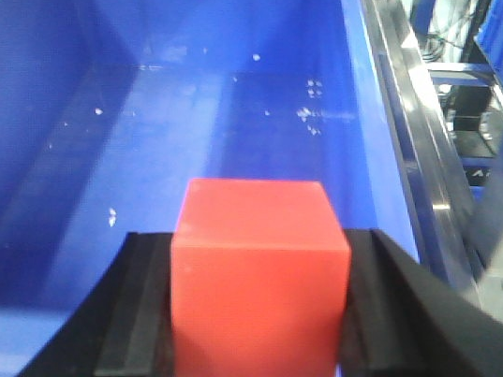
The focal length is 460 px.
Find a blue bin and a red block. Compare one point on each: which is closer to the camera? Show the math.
Blue bin: at (125, 70), depth ≈ 63.4 cm
Red block: at (262, 251), depth ≈ 8.4 cm
Depths: 8.4 < 63.4
Closer to the camera: red block
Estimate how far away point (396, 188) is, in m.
0.265
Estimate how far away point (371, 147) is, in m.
0.291
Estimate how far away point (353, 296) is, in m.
0.086
